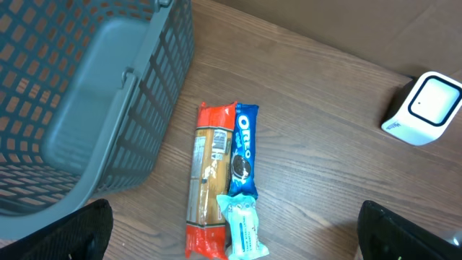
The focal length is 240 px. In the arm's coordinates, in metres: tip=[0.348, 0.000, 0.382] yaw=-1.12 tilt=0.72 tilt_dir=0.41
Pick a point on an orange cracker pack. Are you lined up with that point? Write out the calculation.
Orange cracker pack: pixel (209, 183)
Spot straight below the gripper: (224, 199)
Gap right in the picture ≈ -0.026 m
Gap up in the picture ≈ 0.028 m
Picture right, in the arm's axes = (cos(yaw), sin(yaw)) = (cos(-1.12), sin(-1.12)) = (0.436, -0.900)
Picture up, in the arm's axes = (-sin(yaw), cos(yaw)) = (0.900, 0.436)
Move = gap right × picture right + gap up × picture up = -0.026 × (0.436, -0.900) + 0.028 × (0.900, 0.436) = (0.014, 0.036) m
New position = tip + move = (0.348, 0.000) + (0.014, 0.036) = (0.362, 0.036) m
Length of the move = √(0.014² + 0.036²) = 0.039 m
Lined up (within 0.02 m)? 0.039 ≥ 0.02, so no
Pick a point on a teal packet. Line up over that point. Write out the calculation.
Teal packet: pixel (246, 249)
Spot straight below the gripper: (224, 199)
Gap right in the picture ≈ 0.041 m
Gap up in the picture ≈ -0.085 m
Picture right, in the arm's axes = (cos(yaw), sin(yaw)) = (cos(-1.12), sin(-1.12)) = (0.436, -0.900)
Picture up, in the arm's axes = (-sin(yaw), cos(yaw)) = (0.900, 0.436)
Move = gap right × picture right + gap up × picture up = 0.041 × (0.436, -0.900) + (-0.085) × (0.900, 0.436) = (-0.059, -0.074) m
New position = tip + move = (0.348, 0.000) + (-0.059, -0.074) = (0.289, -0.074) m
Length of the move = √((-0.059)² + (-0.074)²) = 0.095 m
Lined up before the move (within 0.02 m)? 0.095 ≥ 0.02, so no
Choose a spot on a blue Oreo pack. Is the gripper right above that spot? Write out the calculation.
Blue Oreo pack: pixel (242, 147)
Spot straight below the gripper: (224, 199)
Gap right in the picture ≈ 0.036 m
Gap up in the picture ≈ 0.097 m
Picture right, in the arm's axes = (cos(yaw), sin(yaw)) = (cos(-1.12), sin(-1.12)) = (0.436, -0.900)
Picture up, in the arm's axes = (-sin(yaw), cos(yaw)) = (0.900, 0.436)
Move = gap right × picture right + gap up × picture up = 0.036 × (0.436, -0.900) + 0.097 × (0.900, 0.436) = (0.103, 0.010) m
New position = tip + move = (0.348, 0.000) + (0.103, 0.010) = (0.451, 0.010) m
Length of the move = √(0.103² + 0.010²) = 0.103 m
Lined up (within 0.02 m)? 0.103 ≥ 0.02, so no
